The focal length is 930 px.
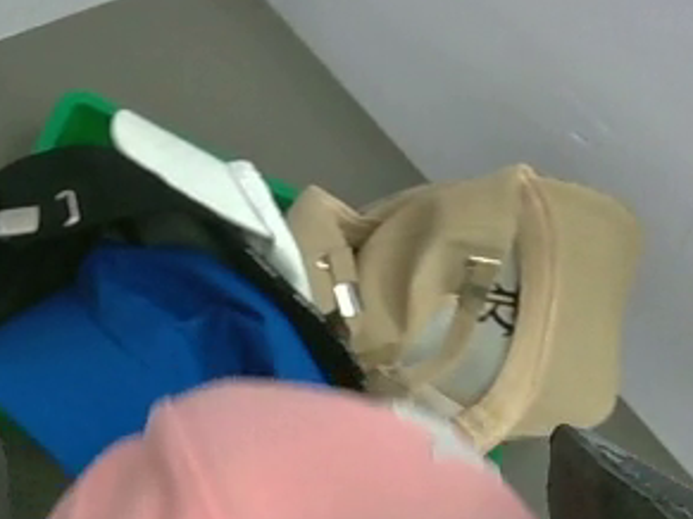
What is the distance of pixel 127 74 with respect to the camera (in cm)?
75.9

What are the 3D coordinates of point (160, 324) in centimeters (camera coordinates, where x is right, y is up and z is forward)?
(-11.0, -3.9, 54.1)

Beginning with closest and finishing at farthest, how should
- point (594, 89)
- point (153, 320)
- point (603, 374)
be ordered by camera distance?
point (153, 320) < point (603, 374) < point (594, 89)

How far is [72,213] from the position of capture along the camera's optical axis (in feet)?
1.594

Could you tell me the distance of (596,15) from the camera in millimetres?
746

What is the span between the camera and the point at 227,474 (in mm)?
264

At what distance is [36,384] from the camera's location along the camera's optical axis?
1.649ft

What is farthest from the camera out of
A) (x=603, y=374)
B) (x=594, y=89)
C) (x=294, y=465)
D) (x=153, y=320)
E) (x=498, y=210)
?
(x=594, y=89)

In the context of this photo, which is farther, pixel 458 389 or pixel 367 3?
pixel 367 3

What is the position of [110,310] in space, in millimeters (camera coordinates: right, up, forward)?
(-143, -31, 552)

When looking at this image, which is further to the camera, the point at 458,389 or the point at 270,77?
the point at 270,77

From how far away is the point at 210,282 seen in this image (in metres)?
0.533

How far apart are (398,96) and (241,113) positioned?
6.60 inches

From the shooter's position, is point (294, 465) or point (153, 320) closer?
point (294, 465)

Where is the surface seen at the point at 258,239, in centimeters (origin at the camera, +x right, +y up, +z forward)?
(-5.2, 1.1, 54.1)

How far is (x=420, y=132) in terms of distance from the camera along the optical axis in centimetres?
89.2

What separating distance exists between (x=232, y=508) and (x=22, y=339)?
12.62 inches

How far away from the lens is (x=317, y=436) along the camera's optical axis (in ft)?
0.906

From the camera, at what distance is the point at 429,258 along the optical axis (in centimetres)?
62.0

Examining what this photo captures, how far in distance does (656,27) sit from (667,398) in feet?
1.063

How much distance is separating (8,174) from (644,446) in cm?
58.4

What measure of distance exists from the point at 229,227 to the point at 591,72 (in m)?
0.373

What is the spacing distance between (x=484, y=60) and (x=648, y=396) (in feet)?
1.092
